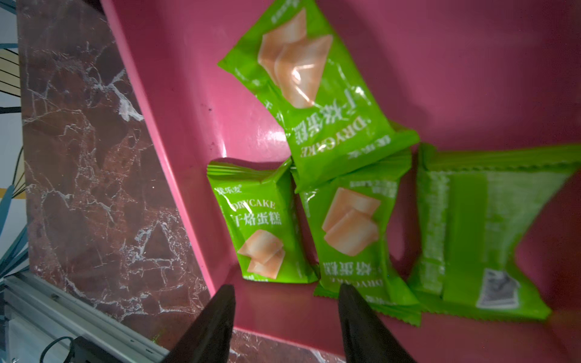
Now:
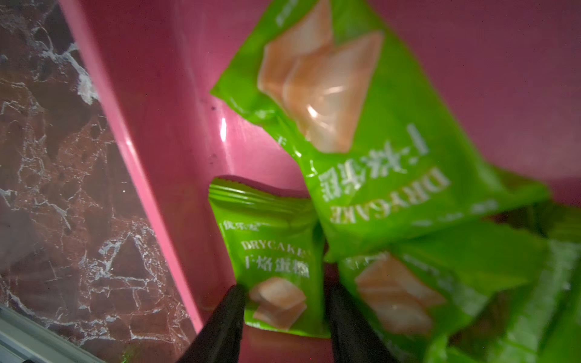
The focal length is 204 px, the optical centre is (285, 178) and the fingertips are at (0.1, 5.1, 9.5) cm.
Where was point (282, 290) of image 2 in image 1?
[264, 237]
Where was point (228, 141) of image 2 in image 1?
[222, 132]
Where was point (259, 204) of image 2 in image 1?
[241, 173]
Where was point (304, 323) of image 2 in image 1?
[287, 269]
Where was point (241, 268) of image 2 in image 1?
[234, 227]
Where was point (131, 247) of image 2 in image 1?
[159, 233]
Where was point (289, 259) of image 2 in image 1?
[266, 213]
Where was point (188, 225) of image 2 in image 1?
[196, 200]
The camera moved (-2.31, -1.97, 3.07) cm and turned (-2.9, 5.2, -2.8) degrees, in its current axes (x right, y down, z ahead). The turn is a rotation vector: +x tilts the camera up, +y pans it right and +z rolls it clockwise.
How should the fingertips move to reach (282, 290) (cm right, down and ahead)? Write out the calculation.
Same point in image 1: (264, 237)
Lens distortion: small
With the camera's turn undone = (264, 237) rotated by (2.9, -5.2, 2.8) degrees = (243, 225)
Disparity in y = 225 - 290 = -65 px
Pixels from centre = 225 - 178 = 47 px
Depth = (focal length * move down - pixels from centre * move ahead) / disparity = (204 * (-1.97) - 47 * 3.07) / (-65) = (-401.88 - 144.29) / (-65) = -546.17 / (-65) = 8.4 cm
Right of the camera ≈ -0.1 cm
Down from the camera ≈ 4.3 cm
From the fingertips = (right, down, depth) - fingertips = (-0.1, 4.3, 8.4) - (0.1, 5.1, 9.5) = (-0.2, -0.8, -1.1) cm
Between the fingers? maybe
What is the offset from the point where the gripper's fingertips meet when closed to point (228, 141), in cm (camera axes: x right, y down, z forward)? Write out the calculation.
Same point in image 1: (222, 132)
Lens distortion: small
With the camera's turn undone = (222, 132) rotated by (2.9, -5.2, 2.8) degrees = (203, 116)
Disparity in x = 203 - 228 = -25 px
Pixels from centre = 203 - 285 = -82 px
Depth = (focal length * move right - pixels from centre * move ahead) / disparity = (204 * (-2.31) - (-82) * 3.07) / (-25) = (-471.24 - (-251.74)) / (-25) = -219.5 / (-25) = 8.8 cm
Right of the camera = (x - centre x) * depth / focal length = (228 - 285) * 8.8 / 204 = -2.5 cm
Down from the camera = (y - centre y) * depth / focal length = (141 - 178) * 8.8 / 204 = -1.6 cm
From the fingertips = (right, down, depth) - fingertips = (-2.5, -1.6, 8.8) - (0.1, 5.1, 9.5) = (-2.6, -6.7, -0.7) cm
Between the fingers? no
